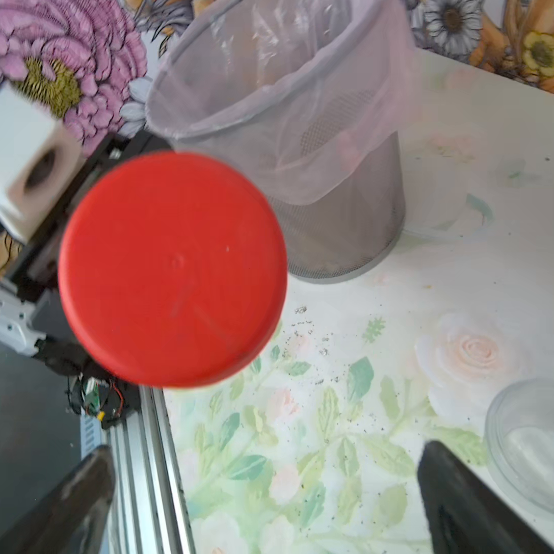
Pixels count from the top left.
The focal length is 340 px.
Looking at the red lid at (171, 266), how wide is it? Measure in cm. about 6.0 cm
